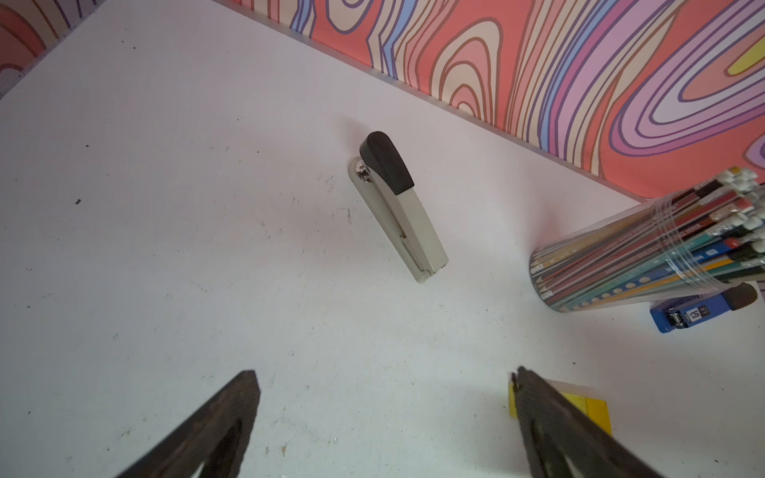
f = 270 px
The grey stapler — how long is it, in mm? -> roughly 137 mm
